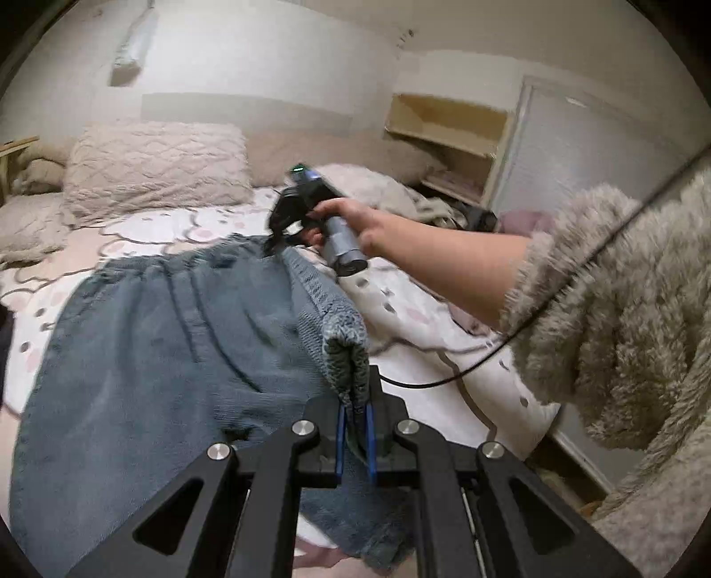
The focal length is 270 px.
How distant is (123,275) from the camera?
0.34 metres

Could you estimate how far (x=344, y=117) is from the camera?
1.29m

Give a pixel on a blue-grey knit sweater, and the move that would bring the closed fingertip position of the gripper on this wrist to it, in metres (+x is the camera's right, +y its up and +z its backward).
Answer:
(169,347), offset (-0.220, -0.019, -0.140)

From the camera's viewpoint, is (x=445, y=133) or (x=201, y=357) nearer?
(x=201, y=357)

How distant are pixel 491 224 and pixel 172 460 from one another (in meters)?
0.81

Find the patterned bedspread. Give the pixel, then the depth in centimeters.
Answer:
(422, 320), 45.2 centimeters

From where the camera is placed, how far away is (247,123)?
1.01m

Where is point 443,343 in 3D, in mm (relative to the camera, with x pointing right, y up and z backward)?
(144, -65, -411)

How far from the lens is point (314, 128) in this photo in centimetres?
123.4

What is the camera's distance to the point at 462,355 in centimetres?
39.6

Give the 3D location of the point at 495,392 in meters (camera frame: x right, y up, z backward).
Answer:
(0.203, -0.127, -0.332)

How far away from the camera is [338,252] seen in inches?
12.07

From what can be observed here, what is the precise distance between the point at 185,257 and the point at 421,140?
5.165 ft

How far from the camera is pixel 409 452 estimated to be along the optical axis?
0.243 ft

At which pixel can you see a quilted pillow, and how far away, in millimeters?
[155, 164], 595 millimeters

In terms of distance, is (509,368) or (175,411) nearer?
(175,411)

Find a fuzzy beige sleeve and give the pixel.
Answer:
(622, 289)

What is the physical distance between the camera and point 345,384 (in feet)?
0.32

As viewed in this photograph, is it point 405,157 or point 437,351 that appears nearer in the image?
point 437,351

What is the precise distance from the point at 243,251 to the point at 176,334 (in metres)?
0.23

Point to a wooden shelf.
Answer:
(449, 138)

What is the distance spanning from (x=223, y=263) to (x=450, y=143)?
4.369 feet
